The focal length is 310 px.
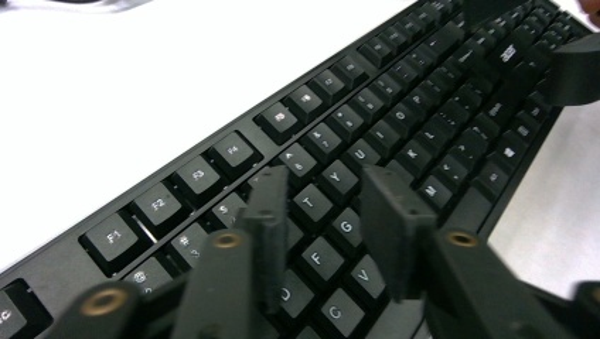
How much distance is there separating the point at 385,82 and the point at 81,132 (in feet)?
0.530

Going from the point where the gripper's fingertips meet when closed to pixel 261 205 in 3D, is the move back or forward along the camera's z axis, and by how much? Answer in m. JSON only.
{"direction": "back", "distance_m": 0.034}

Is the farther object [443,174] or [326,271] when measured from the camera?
[443,174]

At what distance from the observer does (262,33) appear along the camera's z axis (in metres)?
0.205

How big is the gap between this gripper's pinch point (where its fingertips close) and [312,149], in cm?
3.9

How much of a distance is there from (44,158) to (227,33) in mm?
124

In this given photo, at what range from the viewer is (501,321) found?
0.154 feet

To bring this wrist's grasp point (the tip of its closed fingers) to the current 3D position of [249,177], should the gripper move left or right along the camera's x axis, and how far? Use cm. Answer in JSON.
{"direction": "left", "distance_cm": 3.2}

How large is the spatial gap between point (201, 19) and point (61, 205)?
0.139 metres

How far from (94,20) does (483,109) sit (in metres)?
0.241

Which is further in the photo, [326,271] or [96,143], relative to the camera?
[96,143]

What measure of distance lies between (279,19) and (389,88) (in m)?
0.097

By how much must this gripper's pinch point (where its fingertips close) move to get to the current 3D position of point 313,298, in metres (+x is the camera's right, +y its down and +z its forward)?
(-0.004, 0.043, 0.005)

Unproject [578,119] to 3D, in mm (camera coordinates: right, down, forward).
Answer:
(215, -39, 235)

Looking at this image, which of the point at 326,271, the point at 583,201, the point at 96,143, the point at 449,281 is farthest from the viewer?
the point at 583,201

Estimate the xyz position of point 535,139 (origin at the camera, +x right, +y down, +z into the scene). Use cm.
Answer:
(14.8, -1.9, 19.2)

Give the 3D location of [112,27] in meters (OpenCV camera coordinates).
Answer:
(-0.112, -0.085, 0.181)

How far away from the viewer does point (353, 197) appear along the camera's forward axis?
14.4 cm

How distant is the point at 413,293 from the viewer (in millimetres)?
77

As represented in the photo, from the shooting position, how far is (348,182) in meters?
0.142

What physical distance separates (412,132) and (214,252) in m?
0.137

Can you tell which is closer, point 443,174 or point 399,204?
point 399,204

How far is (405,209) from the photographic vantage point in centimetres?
7.5

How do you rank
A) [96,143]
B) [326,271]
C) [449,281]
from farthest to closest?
[96,143]
[326,271]
[449,281]

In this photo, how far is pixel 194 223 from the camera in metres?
0.119

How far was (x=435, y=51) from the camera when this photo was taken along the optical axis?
0.200 metres

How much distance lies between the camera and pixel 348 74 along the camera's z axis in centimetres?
17.2
